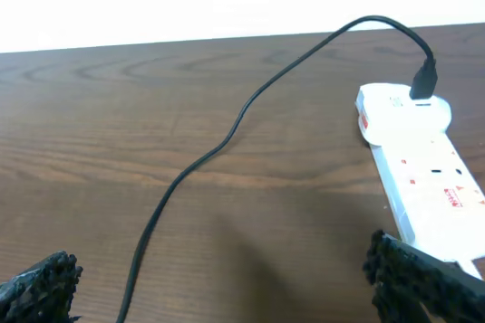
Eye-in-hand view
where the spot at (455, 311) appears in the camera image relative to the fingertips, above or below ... Below.
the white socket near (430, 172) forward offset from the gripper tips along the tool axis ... 15 centimetres.
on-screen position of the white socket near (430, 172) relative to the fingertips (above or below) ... Above.
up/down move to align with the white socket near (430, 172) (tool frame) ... 4 centimetres down.
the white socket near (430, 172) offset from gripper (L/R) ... 19 centimetres to the right.
